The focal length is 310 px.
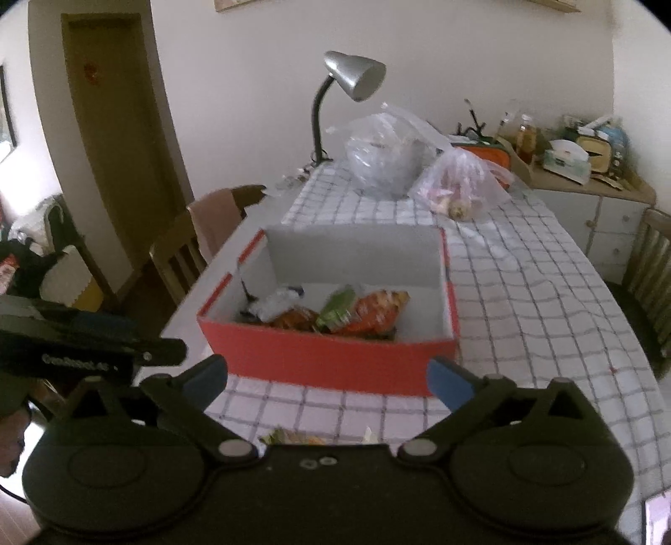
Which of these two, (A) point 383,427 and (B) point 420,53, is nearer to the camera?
(A) point 383,427

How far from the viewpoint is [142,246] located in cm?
222.6

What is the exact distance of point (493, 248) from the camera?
0.546 metres

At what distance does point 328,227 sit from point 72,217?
6.384 feet

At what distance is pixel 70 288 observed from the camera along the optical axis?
1.366 meters

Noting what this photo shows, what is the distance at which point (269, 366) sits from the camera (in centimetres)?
35.7

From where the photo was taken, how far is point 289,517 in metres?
0.039

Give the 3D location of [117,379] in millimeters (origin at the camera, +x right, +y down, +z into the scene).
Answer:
(-113, 51, 134)

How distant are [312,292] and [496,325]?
0.297 meters

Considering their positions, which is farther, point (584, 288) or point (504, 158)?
point (504, 158)

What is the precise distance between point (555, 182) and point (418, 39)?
66.8cm

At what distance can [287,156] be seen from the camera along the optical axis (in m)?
1.145

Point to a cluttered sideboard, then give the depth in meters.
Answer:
(583,176), 0.718 meters

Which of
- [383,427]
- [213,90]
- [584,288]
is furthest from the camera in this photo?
[213,90]

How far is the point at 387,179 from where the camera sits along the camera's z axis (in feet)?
2.460

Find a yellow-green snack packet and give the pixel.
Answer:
(293,438)

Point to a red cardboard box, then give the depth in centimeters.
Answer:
[331, 360], 31.5 centimeters

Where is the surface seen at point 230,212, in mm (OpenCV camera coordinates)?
(-309, -229, 934)

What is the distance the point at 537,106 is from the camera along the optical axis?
811 millimetres

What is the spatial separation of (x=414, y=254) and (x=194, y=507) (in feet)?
1.493
